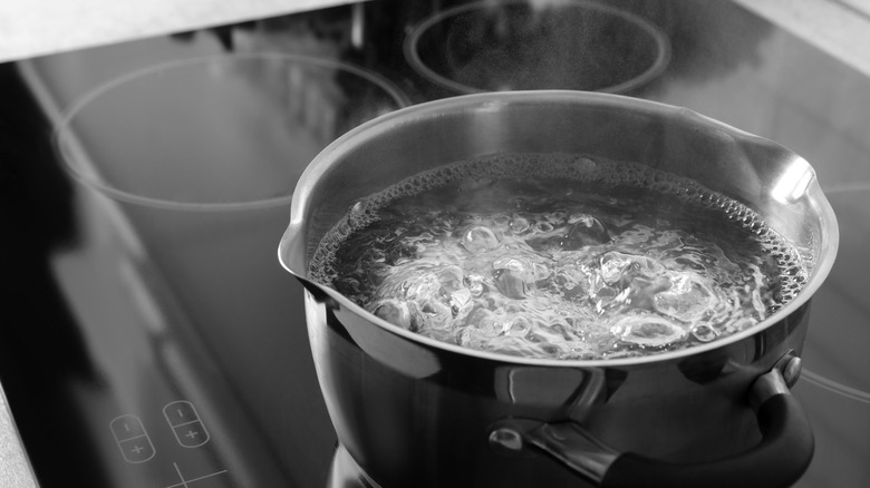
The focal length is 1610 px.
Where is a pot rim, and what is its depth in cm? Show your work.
Position in the image: (545, 95)
Edges: (296, 193), (835, 242)
Apparent size = sqrt((835 - 296)^2 + (242 - 193)^2) = 541 px
Physical size: about 18.3 cm
Distance from the camera = focal length * physical size / apparent size = 1610 * 18.3 / 541 = 54.5 cm
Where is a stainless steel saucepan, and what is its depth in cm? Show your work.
Position in the image: (560, 399)
Edges: (283, 265), (801, 341)
Apparent size = sqrt((801 - 283)^2 + (341 - 265)^2) = 524 px
Physical size: about 15.8 cm
Distance from the camera = focal length * physical size / apparent size = 1610 * 15.8 / 524 = 48.5 cm
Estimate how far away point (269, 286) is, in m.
0.641
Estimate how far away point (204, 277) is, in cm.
64.5
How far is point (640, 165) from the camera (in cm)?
60.5
